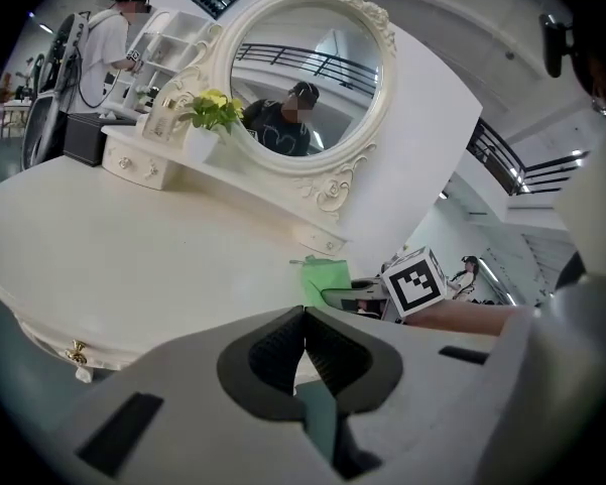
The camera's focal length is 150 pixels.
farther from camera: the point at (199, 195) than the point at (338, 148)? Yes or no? no
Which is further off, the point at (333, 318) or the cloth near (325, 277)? The cloth near (325, 277) is the farther one.
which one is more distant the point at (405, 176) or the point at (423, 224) It's the point at (423, 224).
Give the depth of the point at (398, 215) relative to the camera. It's about 68.6 centimetres away.
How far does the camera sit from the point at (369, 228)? I'd estimate 68.6 centimetres.
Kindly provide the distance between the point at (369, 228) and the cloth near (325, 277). Somewhere around 50.3 centimetres.
